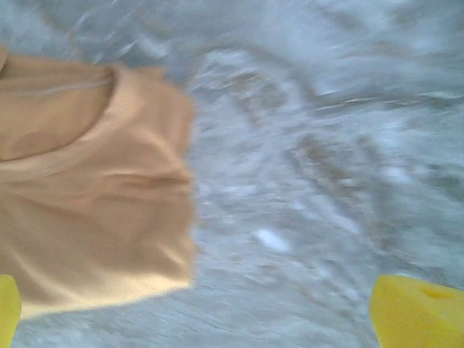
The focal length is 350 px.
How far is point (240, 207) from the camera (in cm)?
27.8
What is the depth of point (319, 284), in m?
0.295
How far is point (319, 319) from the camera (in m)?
0.292
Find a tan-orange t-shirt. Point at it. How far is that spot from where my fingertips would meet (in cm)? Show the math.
Where the fingertips would meet: at (193, 295), depth ~ 9.3 cm
Tan-orange t-shirt: at (61, 191), depth ~ 21.0 cm
Ahead = object depth - fingertip depth = 21.0 - 9.3 = 11.7 cm
Right of the fingertips ~ -7.7 cm
Down from the fingertips ~ -1.8 cm
Distance = sqrt(ahead**2 + right**2 + down**2) = sqrt(11.7**2 + (-7.7)**2 + (-1.8)**2) = 14.1 cm
